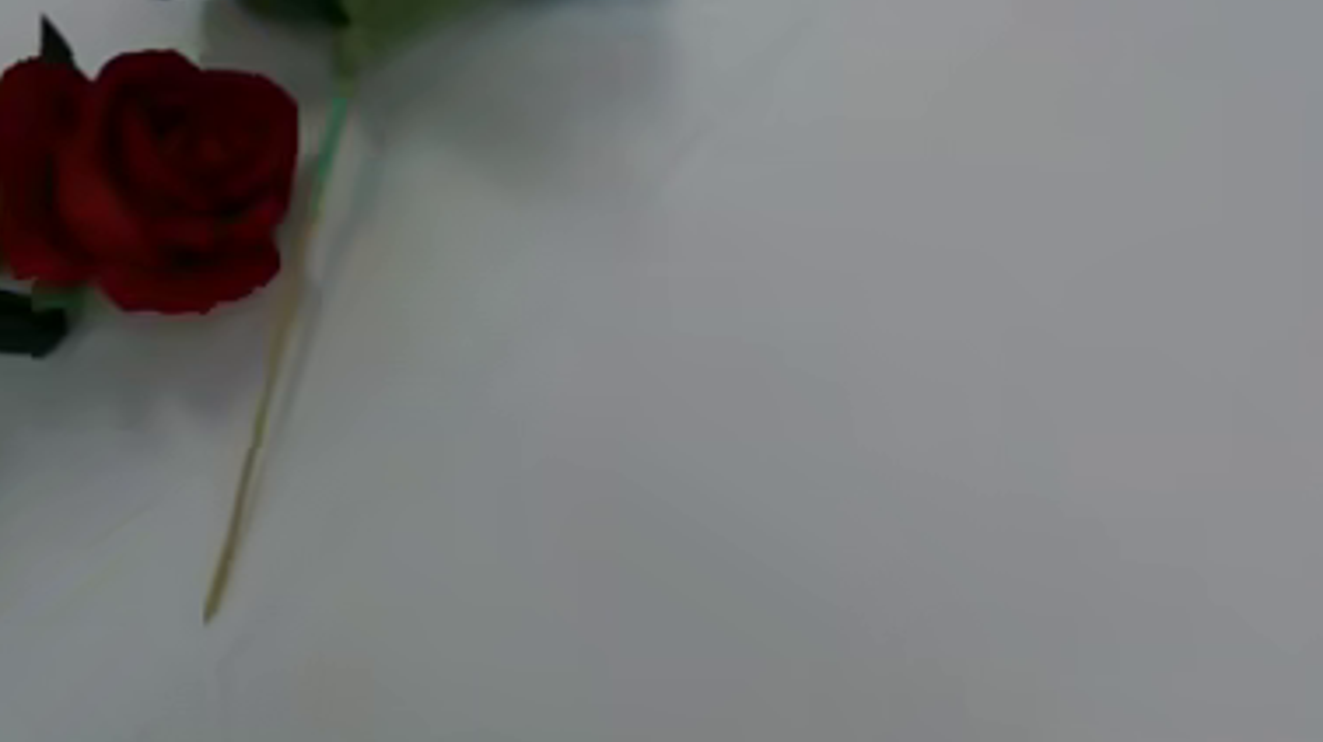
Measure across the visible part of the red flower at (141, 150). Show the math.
Actual span ≈ 7.4 cm
Opposite edges: (141, 54), (141, 309)
Span in pixels = 309 − 54 = 255 px
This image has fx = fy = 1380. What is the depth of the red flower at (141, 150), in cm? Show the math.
Distance = focal length × actual span / span in pixels = 1380 × 7.4 / 255 = 40.0 cm
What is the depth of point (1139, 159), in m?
0.340
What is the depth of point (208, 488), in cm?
42.0
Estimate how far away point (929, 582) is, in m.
0.329
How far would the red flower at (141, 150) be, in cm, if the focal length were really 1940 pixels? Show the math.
Distance = focal length × actual span / span in pixels = 1940 × 7.4 / 255 = 56.3 cm
